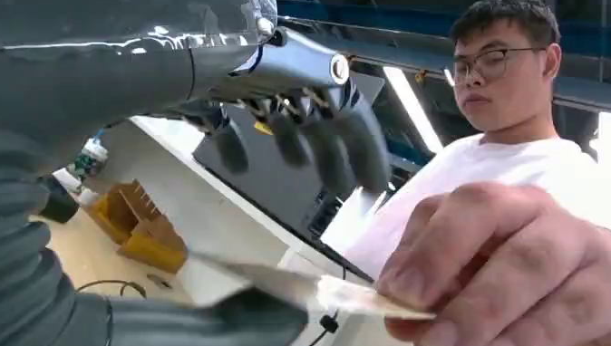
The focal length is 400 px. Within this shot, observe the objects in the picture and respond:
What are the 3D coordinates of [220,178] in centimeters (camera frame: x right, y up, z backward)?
(-15.6, -1.0, -72.6)

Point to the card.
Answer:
(321, 291)

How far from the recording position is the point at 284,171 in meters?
0.598

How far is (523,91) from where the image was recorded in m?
0.630

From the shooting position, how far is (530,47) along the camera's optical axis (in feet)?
1.970

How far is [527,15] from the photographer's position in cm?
58.9

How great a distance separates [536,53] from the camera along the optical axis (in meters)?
0.605

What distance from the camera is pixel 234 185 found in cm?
68.1

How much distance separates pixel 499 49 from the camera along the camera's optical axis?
0.608 m

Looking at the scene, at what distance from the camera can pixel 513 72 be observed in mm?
616
